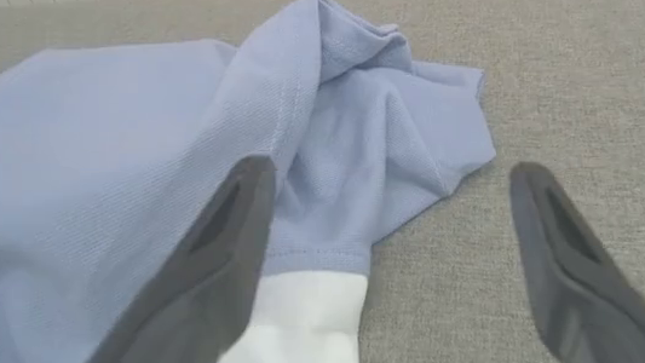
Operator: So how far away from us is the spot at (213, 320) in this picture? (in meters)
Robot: It's about 0.085m away.
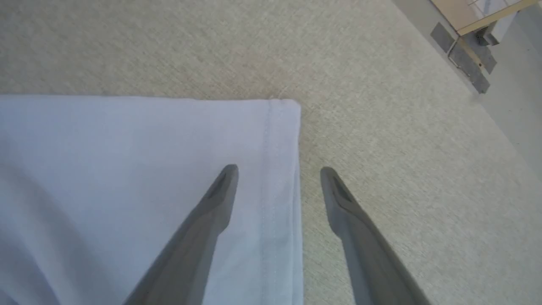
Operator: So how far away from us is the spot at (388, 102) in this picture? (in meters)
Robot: It's about 0.166m away.
